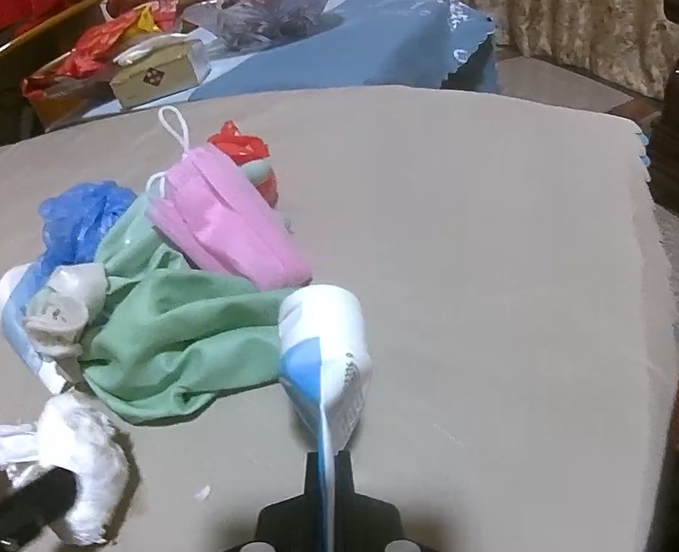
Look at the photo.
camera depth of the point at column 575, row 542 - 12.2 cm
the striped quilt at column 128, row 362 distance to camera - No striped quilt visible
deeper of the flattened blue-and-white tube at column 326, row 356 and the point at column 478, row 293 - The point at column 478, row 293
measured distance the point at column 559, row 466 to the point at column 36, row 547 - 23.3 cm
